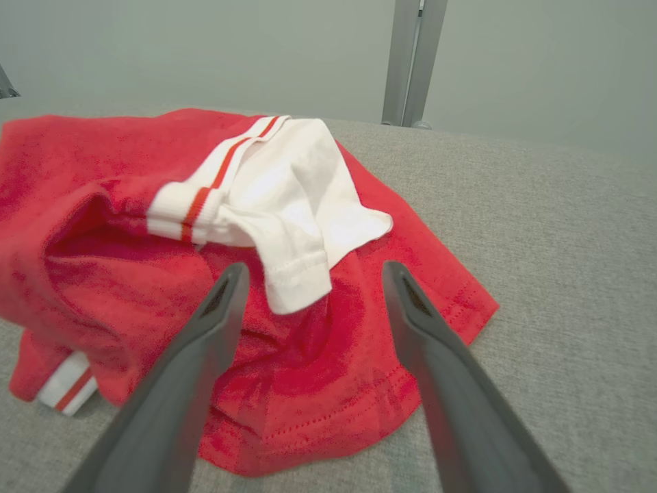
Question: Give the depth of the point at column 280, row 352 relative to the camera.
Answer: 13.5 centimeters.

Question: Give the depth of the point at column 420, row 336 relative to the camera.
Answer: 8.3 centimeters.

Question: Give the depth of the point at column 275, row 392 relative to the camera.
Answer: 12.7 centimeters.

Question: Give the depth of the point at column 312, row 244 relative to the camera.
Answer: 13.0 centimeters.

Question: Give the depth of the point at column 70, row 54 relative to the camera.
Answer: 62.5 centimeters.

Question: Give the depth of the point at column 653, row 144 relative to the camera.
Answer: 50.5 centimeters.

